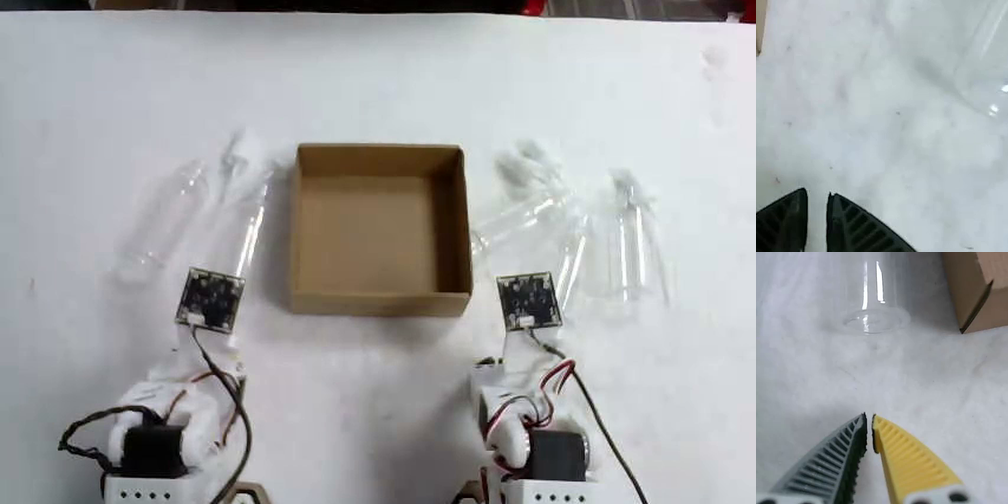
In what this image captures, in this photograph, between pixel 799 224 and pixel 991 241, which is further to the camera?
pixel 991 241

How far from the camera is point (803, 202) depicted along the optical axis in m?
0.126

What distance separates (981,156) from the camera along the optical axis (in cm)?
15.5

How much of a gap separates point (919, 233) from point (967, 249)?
1.7 centimetres

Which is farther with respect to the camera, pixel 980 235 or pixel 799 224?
pixel 980 235

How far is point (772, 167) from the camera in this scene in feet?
0.468

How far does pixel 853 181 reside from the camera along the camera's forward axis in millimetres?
146

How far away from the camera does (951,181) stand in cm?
15.1

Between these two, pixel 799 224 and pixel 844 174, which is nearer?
pixel 799 224

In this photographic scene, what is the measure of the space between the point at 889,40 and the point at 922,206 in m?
0.061

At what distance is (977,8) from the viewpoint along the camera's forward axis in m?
0.164

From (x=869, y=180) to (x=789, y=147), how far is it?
3.1 cm

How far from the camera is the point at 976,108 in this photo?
0.157 m

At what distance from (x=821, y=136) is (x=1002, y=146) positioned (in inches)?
2.53

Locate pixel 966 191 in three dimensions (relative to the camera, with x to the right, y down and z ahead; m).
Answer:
(0.029, 0.023, 0.152)

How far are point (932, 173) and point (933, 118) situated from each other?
19 millimetres

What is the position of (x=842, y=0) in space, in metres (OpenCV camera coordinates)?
(-0.015, -0.046, 0.157)

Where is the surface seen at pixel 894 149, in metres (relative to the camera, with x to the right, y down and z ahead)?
(0.004, 0.008, 0.150)

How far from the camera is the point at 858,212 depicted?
12.3 cm

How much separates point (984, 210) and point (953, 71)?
50 millimetres

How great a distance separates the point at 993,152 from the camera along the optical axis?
0.156 metres
